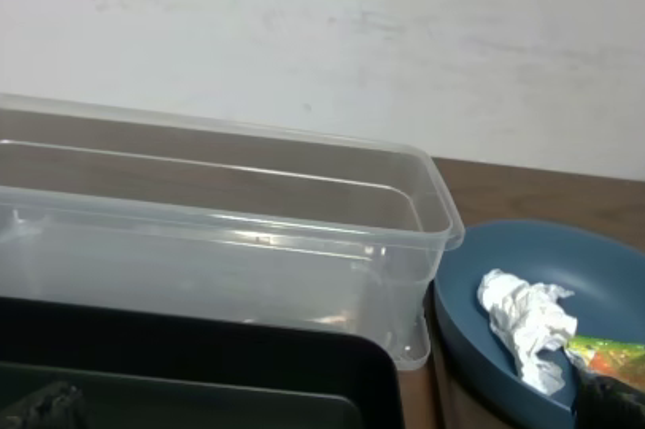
- If a person has spotted the tissue @ (x=526, y=320), is looking rightward in the picture the right advice for finding the wrapper @ (x=642, y=371)?
- Yes
- A pointer held at the wrapper @ (x=642, y=371) should indicate the tissue @ (x=526, y=320). Which way in the image does it aim horizontally, left or right?
- Left
